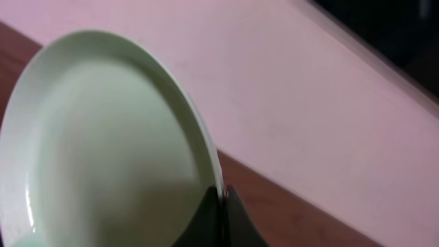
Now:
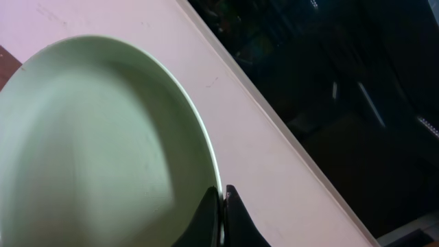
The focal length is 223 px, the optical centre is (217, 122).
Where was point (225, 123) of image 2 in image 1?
[287, 70]
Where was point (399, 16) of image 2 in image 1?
out of view
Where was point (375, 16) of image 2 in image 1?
out of view
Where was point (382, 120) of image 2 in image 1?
out of view
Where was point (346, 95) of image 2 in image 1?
out of view
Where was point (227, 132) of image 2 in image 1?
[292, 81]
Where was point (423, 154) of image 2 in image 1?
out of view
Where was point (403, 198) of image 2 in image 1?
out of view
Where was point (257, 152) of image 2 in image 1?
[337, 98]
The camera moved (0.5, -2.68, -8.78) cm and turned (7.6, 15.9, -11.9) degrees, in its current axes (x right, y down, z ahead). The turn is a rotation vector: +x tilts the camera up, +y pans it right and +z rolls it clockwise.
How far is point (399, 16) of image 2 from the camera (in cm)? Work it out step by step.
Same point in image 1: out of view, so can't triangulate
Depth by eye ≈ 59.8 cm
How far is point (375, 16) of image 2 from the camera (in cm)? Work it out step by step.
Same point in image 1: out of view, so can't triangulate
Depth by eye ≈ 59.5 cm
